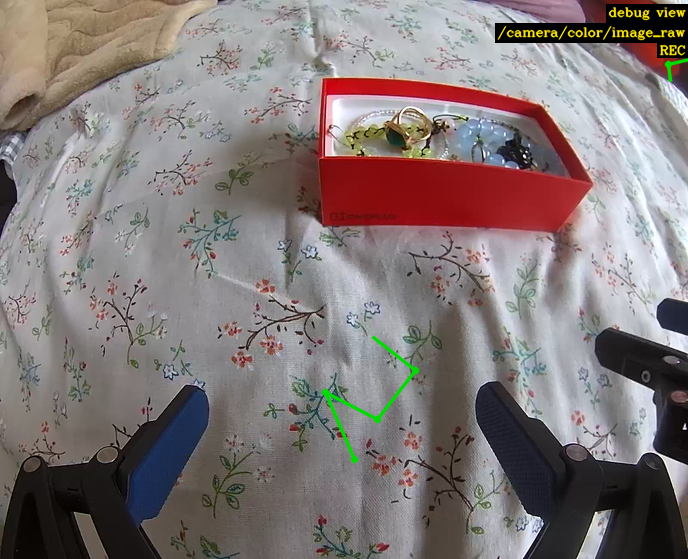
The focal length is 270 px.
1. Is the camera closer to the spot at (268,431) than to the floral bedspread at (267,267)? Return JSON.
{"value": true}
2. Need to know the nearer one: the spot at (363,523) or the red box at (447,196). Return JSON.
{"value": "spot at (363,523)"}
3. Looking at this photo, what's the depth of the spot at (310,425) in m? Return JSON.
{"value_m": 0.15}
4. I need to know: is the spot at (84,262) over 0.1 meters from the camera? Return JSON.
{"value": true}
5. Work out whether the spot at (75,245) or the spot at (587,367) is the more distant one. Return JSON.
{"value": "spot at (75,245)"}
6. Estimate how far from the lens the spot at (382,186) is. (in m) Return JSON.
{"value_m": 0.17}
